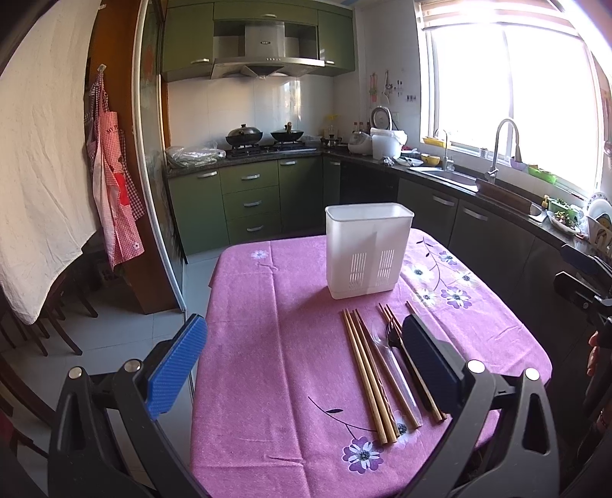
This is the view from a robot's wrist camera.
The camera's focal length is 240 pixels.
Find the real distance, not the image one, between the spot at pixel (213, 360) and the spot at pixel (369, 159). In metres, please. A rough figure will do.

About 1.5 m

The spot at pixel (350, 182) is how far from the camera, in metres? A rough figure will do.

About 1.6 m

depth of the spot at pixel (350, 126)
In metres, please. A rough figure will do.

About 2.1 m

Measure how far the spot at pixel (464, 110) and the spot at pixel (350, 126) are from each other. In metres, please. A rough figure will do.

About 1.2 m

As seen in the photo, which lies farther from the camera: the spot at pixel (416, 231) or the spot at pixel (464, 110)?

The spot at pixel (464, 110)

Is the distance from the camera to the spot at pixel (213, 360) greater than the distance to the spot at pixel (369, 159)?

No

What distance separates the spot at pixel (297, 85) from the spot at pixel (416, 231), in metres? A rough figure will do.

About 2.2 m

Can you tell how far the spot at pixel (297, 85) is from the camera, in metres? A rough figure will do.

About 2.0 m

